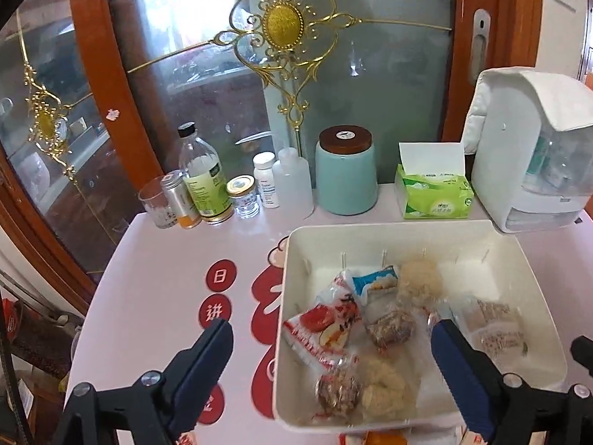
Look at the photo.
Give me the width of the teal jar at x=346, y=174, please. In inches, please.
4.0 inches
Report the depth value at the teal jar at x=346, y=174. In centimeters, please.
42.4 centimeters
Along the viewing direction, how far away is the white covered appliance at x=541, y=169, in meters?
0.347 meters
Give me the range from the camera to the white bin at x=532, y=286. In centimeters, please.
27.8 centimeters
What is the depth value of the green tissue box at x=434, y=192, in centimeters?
43.2 centimeters
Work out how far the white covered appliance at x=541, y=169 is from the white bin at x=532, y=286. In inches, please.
8.6 inches
